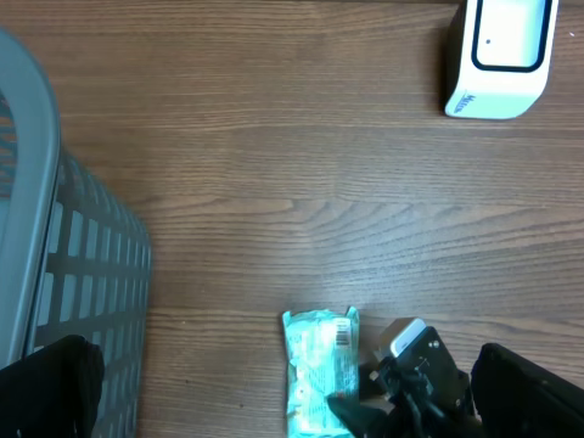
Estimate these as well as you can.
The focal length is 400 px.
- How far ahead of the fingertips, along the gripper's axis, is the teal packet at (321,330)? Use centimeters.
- 23.6 cm
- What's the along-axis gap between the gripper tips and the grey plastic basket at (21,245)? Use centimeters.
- 6.1 cm
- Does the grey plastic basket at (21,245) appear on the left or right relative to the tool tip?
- left
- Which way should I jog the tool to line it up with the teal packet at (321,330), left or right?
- right
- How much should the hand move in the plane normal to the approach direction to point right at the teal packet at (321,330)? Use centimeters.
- right 3.8 cm / down 20.0 cm
